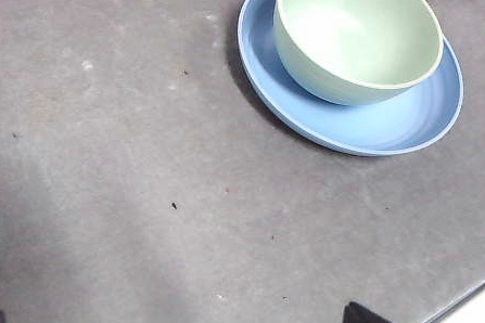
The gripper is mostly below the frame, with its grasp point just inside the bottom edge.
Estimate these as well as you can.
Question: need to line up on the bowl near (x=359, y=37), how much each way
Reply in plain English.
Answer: Needs 6.6in right and 2.1in up to point at the bowl near (x=359, y=37).

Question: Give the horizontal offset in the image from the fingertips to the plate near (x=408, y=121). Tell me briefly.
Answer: Roughly 7.7in right for the plate near (x=408, y=121).

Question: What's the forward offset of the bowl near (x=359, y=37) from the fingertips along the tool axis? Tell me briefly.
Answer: That'd be 14.9in.

